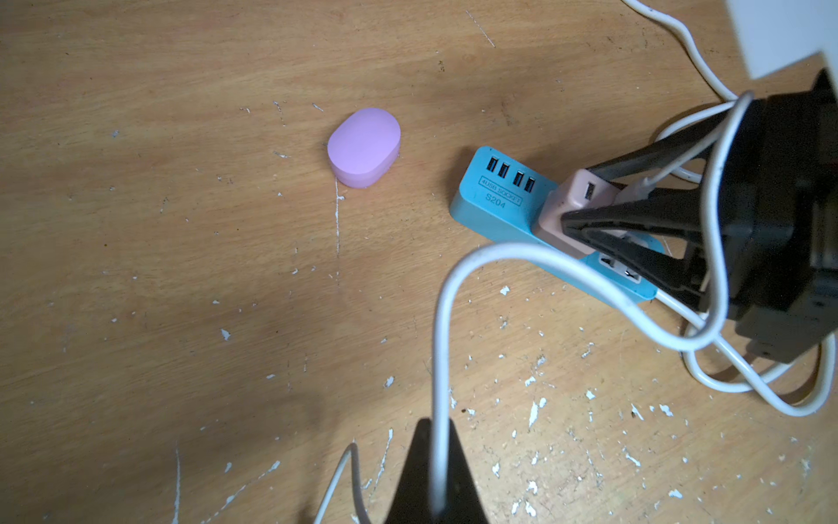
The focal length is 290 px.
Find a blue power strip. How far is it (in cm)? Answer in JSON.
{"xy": [502, 193], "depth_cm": 20.6}
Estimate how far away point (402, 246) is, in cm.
21.9
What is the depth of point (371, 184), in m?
0.229
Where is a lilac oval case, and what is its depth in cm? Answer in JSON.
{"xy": [365, 143], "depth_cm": 21.0}
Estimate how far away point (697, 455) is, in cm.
21.1
